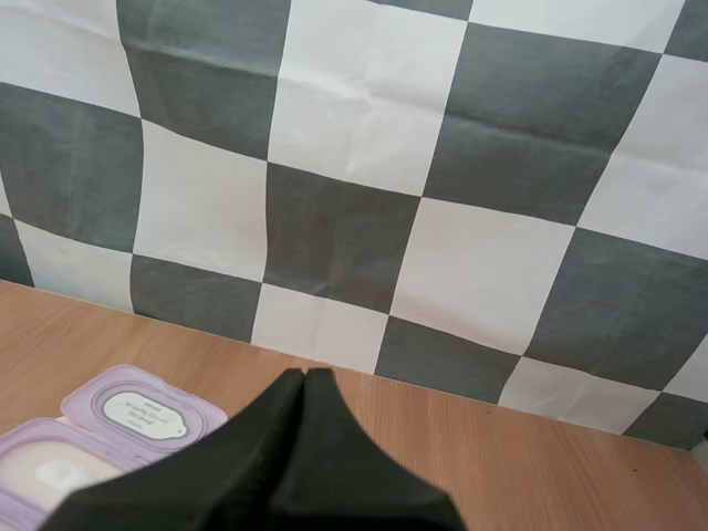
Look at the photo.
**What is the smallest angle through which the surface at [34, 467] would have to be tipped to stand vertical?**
approximately 86°

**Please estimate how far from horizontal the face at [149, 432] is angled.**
approximately 10°

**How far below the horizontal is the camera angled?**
approximately 26°

